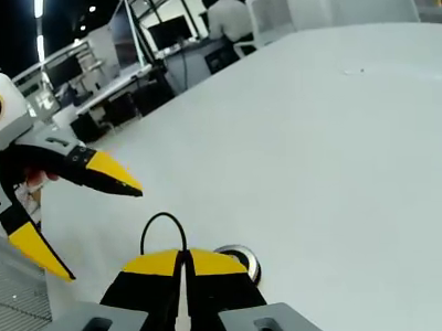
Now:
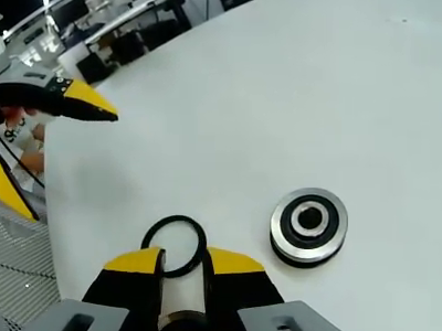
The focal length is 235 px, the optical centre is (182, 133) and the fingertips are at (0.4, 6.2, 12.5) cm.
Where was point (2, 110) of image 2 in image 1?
[24, 171]
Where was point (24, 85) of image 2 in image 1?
[47, 150]
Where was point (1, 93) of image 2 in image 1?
[23, 154]
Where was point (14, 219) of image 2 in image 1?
[20, 267]
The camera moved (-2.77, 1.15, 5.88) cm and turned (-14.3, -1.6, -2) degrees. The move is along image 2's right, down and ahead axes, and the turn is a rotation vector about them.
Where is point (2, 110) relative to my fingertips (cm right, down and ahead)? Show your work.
In image 1: (24, 171)
Lens distortion: too large to triangulate
Depth ~ 19.9 cm
Right of the camera ~ -19.5 cm
Down from the camera ~ -2.5 cm
From the fingertips = (right, down, depth) - fingertips = (-19.5, -2.5, 19.9) - (0.4, 6.2, 12.5) = (-19.9, -8.7, 7.4) cm
If I closed now, would that point be between the fingertips? no
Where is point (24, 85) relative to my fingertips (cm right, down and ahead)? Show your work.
In image 1: (47, 150)
Lens distortion: too large to triangulate
Depth ~ 16.5 cm
Right of the camera ~ -13.5 cm
Down from the camera ~ -4.1 cm
From the fingertips = (right, down, depth) - fingertips = (-13.5, -4.1, 16.5) - (0.4, 6.2, 12.5) = (-13.9, -10.3, 4.0) cm
If I closed now, would that point be between the fingertips? no
